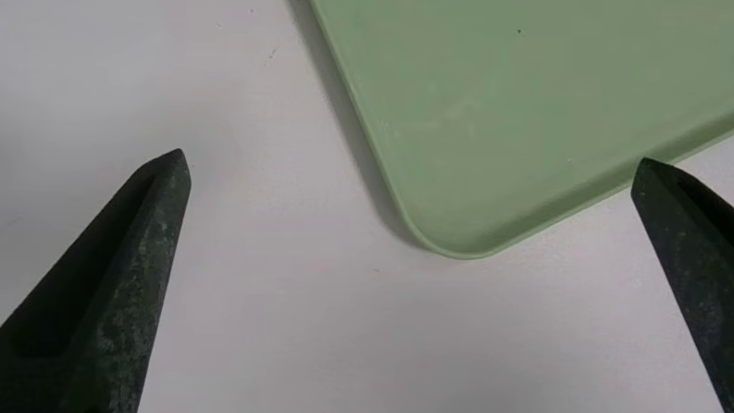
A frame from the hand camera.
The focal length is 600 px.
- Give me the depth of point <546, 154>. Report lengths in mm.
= 282
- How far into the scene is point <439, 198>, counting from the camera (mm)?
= 272
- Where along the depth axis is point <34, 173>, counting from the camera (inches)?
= 9.4
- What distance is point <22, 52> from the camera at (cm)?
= 23.5
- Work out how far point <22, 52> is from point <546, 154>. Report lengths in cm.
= 23.0
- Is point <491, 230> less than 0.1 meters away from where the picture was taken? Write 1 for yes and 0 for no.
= 0
